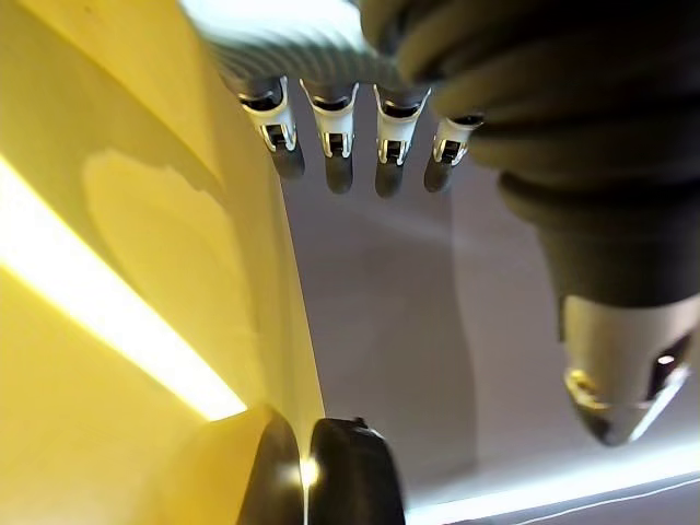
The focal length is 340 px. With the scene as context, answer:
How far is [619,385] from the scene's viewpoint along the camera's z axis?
0.14 meters

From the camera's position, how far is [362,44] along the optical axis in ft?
0.27

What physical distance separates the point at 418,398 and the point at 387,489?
56.5 centimetres

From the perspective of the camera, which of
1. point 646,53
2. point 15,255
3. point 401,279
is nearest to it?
point 646,53

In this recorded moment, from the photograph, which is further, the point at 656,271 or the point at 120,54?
the point at 120,54

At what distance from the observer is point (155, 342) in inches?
4.80

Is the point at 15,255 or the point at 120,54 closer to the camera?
the point at 15,255

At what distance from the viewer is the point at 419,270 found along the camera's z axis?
1.922ft

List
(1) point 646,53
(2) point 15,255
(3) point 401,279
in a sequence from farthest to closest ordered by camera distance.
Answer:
1. (3) point 401,279
2. (2) point 15,255
3. (1) point 646,53

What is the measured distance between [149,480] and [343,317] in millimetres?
509

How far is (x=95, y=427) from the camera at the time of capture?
0.09 meters

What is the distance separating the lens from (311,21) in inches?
3.16

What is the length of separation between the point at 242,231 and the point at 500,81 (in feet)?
0.64

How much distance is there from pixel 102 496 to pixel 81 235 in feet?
0.26

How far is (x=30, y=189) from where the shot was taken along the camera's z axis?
0.10 metres

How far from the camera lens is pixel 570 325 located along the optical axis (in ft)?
0.46

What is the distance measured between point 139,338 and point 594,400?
0.18 m

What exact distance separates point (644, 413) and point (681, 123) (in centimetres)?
13.5

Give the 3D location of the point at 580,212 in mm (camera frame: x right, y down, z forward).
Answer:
(64, -20, 99)

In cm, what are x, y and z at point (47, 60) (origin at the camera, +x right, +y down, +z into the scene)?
(-10.8, -7.7, 11.7)

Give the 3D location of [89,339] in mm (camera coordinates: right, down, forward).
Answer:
(-77, 16, 98)

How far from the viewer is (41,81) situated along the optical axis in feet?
0.37

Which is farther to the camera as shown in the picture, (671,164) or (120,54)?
(120,54)
